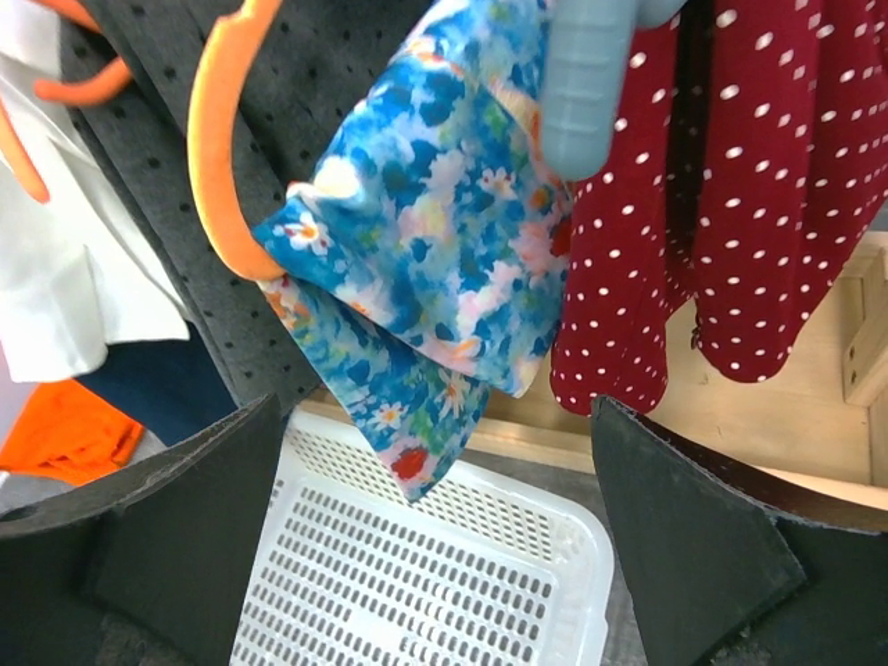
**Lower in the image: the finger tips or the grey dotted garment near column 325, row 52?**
In the image, the finger tips appear lower than the grey dotted garment near column 325, row 52.

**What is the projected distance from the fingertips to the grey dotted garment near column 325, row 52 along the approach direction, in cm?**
Looks like 18.1cm.

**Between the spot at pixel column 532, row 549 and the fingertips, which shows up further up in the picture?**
In the picture, the fingertips appear further up.

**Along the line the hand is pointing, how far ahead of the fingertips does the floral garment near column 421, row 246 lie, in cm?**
Approx. 8.9cm.

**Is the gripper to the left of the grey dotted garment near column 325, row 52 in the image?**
No

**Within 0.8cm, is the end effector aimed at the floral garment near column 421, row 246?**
No

